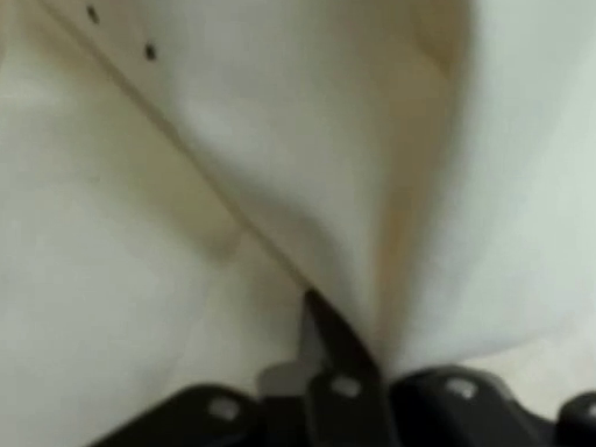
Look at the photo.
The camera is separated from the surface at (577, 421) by 12cm.
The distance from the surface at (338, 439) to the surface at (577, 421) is 4cm.
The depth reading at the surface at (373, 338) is 15cm.
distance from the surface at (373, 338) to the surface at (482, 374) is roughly 2cm
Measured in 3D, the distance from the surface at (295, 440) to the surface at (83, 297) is 8cm.
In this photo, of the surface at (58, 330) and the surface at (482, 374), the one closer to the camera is the surface at (482, 374).
